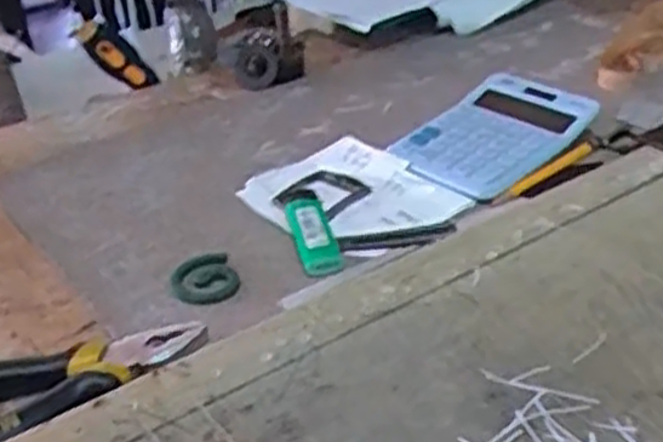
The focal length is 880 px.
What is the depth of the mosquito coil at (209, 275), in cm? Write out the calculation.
Opposite edges: (170, 279), (240, 279)
Real size ≈ 4.1 cm
Apparent size = 240 - 170 = 70 px
Distance = focal length · real size / apparent size = 880 · 4.1 / 70 = 51.5 cm
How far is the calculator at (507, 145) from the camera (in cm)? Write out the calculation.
Opposite edges: (388, 149), (599, 103)
Real size ≈ 15.4 cm
Apparent size = √((599 - 388)² + (149 - 103)²) = 216 px
Distance = focal length · real size / apparent size = 880 · 15.4 / 216 = 62.7 cm
